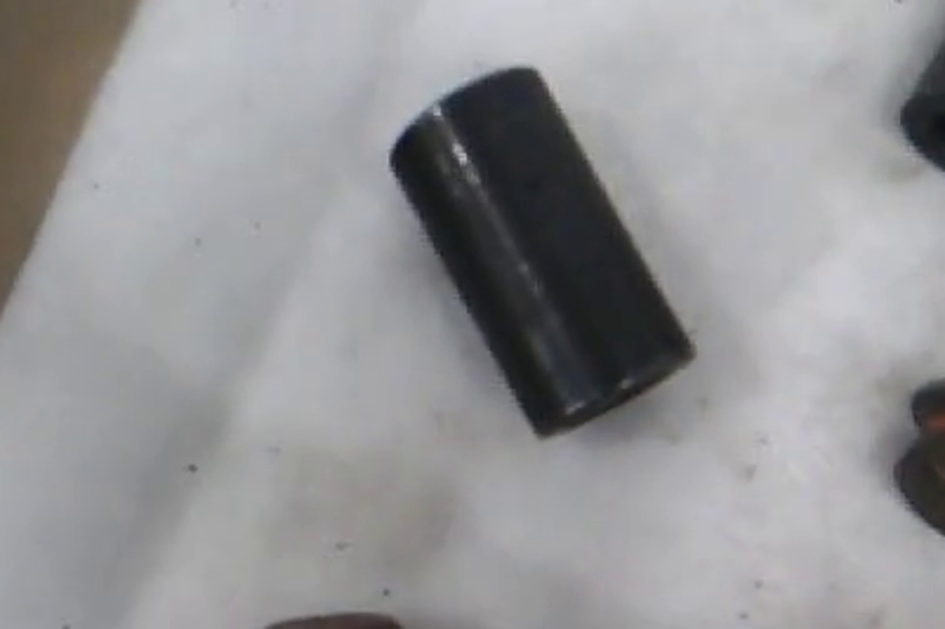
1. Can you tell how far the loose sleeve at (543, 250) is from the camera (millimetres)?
I'd say 113 millimetres.
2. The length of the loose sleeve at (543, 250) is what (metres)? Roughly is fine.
Roughly 0.03 metres at its longest.
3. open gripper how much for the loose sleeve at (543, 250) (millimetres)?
My estimate is 16 millimetres.
